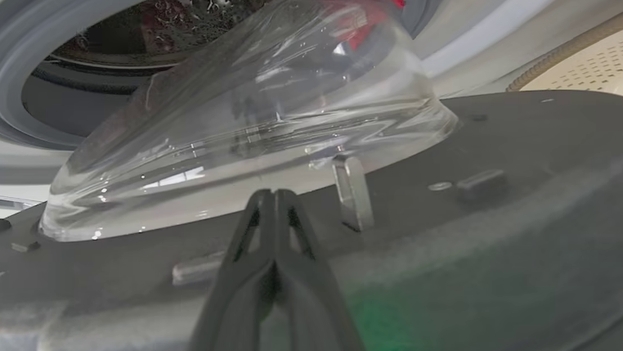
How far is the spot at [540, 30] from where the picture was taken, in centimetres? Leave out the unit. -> 34
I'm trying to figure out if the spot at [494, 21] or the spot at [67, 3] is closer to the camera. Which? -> spot at [67, 3]
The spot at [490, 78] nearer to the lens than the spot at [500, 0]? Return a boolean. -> false
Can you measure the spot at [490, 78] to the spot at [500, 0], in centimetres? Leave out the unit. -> 17
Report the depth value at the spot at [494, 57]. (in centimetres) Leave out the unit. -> 38
